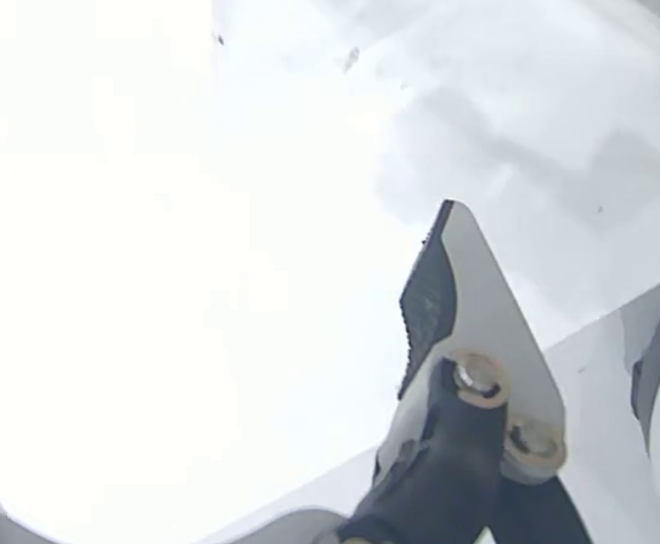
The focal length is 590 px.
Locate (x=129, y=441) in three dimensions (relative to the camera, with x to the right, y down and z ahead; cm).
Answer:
(-12.9, 11.4, 38.2)

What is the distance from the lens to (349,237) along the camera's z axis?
298 mm

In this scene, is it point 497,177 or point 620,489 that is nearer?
point 497,177

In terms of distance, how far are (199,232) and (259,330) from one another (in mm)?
63

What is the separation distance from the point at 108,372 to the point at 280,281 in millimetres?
145

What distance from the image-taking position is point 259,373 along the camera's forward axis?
334 millimetres

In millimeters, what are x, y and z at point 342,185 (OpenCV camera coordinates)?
(6, -42, 293)

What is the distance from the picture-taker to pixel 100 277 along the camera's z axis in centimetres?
36.1

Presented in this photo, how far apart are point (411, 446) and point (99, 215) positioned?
306 mm

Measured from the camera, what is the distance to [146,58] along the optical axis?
1.024ft

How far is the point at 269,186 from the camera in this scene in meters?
0.305

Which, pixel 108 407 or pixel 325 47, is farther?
pixel 108 407

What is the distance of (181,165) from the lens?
1.052 feet

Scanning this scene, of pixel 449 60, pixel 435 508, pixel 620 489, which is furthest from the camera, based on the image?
pixel 620 489

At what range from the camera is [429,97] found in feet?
0.889

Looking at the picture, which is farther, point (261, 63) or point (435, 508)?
point (261, 63)

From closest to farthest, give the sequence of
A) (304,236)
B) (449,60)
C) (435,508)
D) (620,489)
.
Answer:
(435,508)
(449,60)
(304,236)
(620,489)

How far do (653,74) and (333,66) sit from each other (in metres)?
0.123

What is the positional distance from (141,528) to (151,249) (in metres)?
0.193

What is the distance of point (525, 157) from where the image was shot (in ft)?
0.869

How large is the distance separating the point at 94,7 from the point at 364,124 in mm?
182

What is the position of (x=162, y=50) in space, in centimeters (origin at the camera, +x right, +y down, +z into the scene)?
(-9.0, -12.5, 30.8)

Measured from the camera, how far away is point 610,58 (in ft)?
0.809
